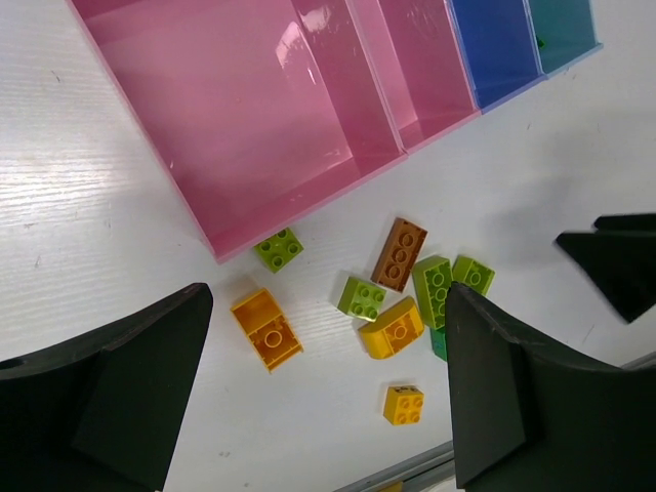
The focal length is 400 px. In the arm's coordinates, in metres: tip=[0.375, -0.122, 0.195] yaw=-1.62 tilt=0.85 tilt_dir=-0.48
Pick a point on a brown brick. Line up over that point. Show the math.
Brown brick: at (400, 254)
Spot straight below the gripper: (244, 255)
Error right in the picture ≈ 0.163 m
Error up in the picture ≈ -0.018 m
Picture right, in the arm's axes = (cos(yaw), sin(yaw)) = (cos(-1.62), sin(-1.62)) = (-0.049, -0.999)
Picture up, in the arm's axes = (-sin(yaw), cos(yaw)) = (0.999, -0.049)
Move = error right · picture right + error up · picture up = 0.163 · (-0.049, -0.999) + (-0.018) · (0.999, -0.049) = (-0.026, -0.162) m
Target = tip + move = (0.375, -0.122) + (-0.026, -0.162) = (0.349, -0.284) m
Distance to move = √((-0.026)² + (-0.162)²) = 0.164 m
Already lined up (within 0.02 m)? 0.164 ≥ 0.02, so no
